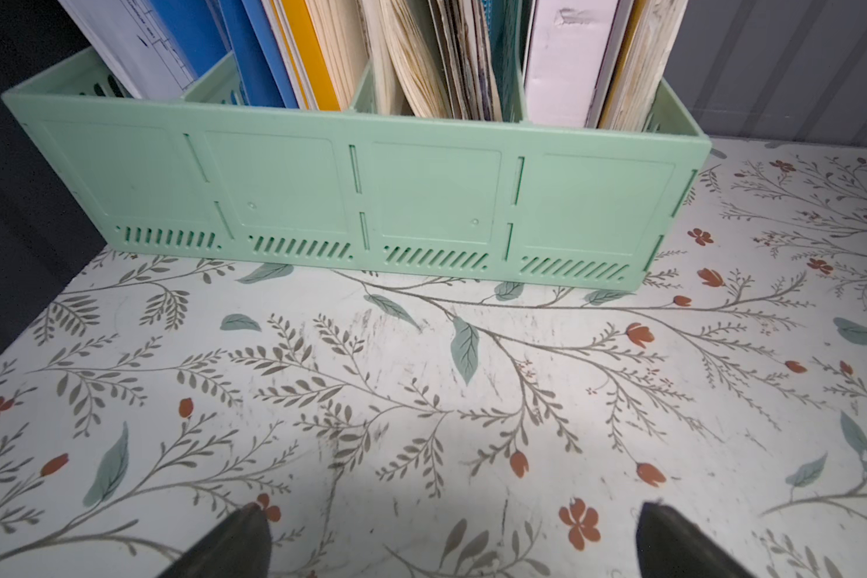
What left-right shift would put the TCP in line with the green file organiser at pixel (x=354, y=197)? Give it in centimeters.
Around 4.9 centimeters to the left.
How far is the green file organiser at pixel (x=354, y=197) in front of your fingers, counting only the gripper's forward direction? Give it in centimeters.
The green file organiser at pixel (x=354, y=197): 14.8 centimeters.
